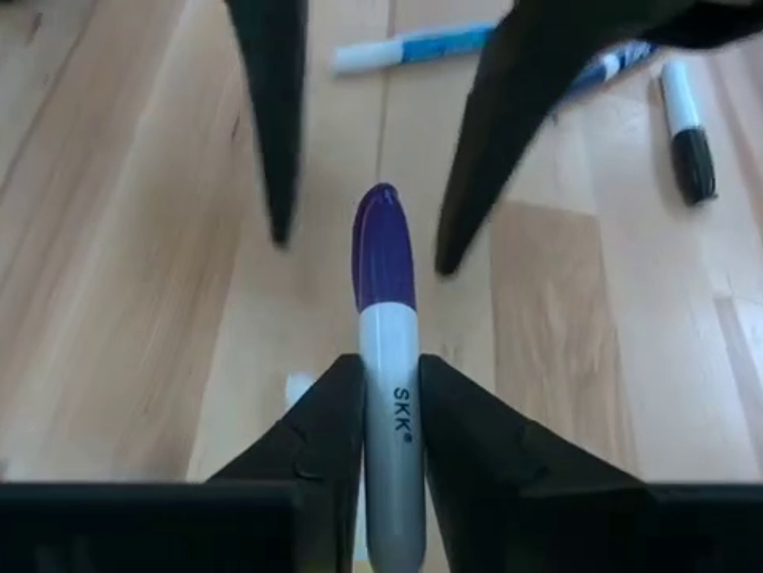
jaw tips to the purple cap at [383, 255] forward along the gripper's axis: 0.5 in
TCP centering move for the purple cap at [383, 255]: 0.1 in left, 1.0 in up
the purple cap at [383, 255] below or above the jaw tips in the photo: above
